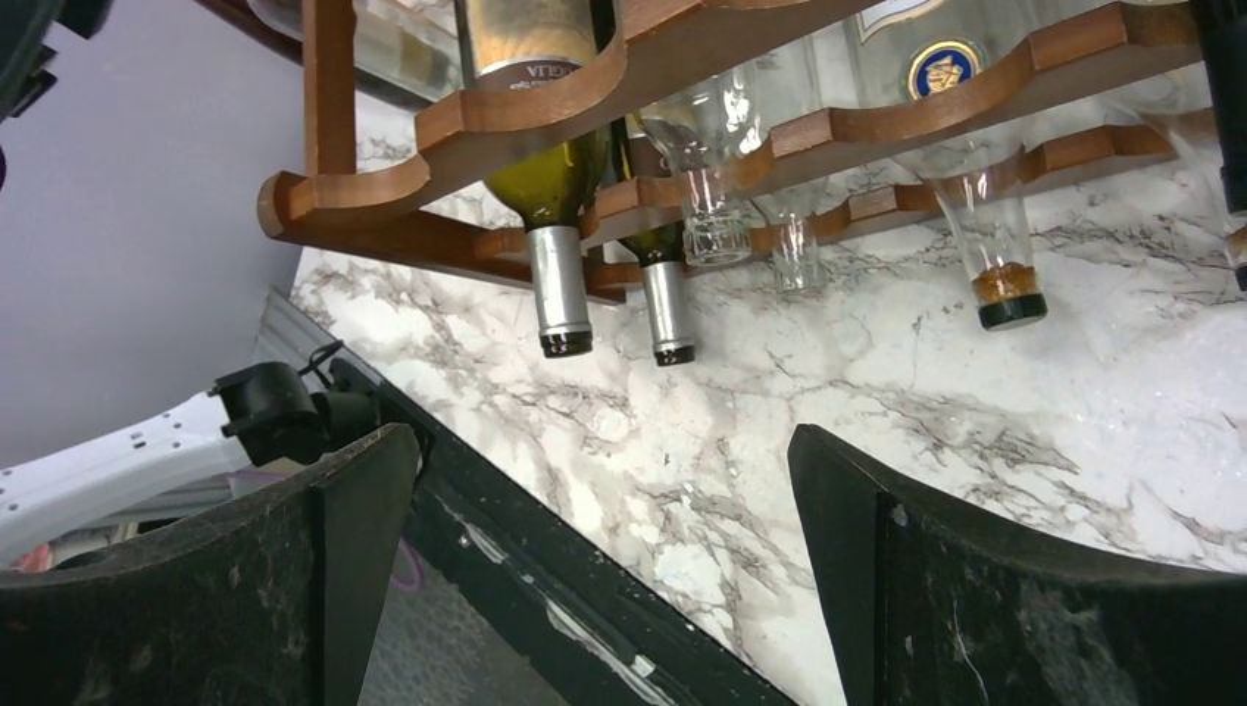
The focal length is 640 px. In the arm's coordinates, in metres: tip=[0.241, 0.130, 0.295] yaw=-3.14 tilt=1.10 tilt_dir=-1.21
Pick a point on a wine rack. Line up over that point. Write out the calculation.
Wine rack: pixel (336, 209)
Going straight down, the gripper lands at: (894, 432)
Offset right in the picture ≈ -0.167 m
Offset up in the picture ≈ 0.100 m
Picture right, in the arm's axes = (cos(yaw), sin(yaw)) = (cos(-3.14), sin(-3.14)) = (-1.000, -0.002)
Picture up, in the arm's axes = (-sin(yaw), cos(yaw)) = (0.002, -1.000)
Move = offset right * picture right + offset up * picture up = -0.167 * (-1.000, -0.002) + 0.100 * (0.002, -1.000) = (0.167, -0.100) m
Target = tip + move = (0.241, 0.130) + (0.167, -0.100) = (0.408, 0.030) m
Length of the move = sqrt(0.167^2 + (-0.100)^2) = 0.195 m
Lined up before moving (within 0.02 m)? 0.195 >= 0.02, so no
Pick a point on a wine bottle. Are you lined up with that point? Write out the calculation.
Wine bottle: pixel (525, 37)
Going straight down, the gripper lands at: (894, 432)
Offset right in the picture ≈ -0.120 m
Offset up in the picture ≈ 0.198 m
Picture right, in the arm's axes = (cos(yaw), sin(yaw)) = (cos(-3.14), sin(-3.14)) = (-1.000, -0.002)
Picture up, in the arm's axes = (-sin(yaw), cos(yaw)) = (0.002, -1.000)
Move = offset right * picture right + offset up * picture up = -0.120 * (-1.000, -0.002) + 0.198 * (0.002, -1.000) = (0.120, -0.198) m
Target = tip + move = (0.241, 0.130) + (0.120, -0.198) = (0.361, -0.068) m
Length of the move = sqrt(0.120^2 + (-0.198)^2) = 0.232 m
Lined up (within 0.02 m)? 0.232 >= 0.02, so no
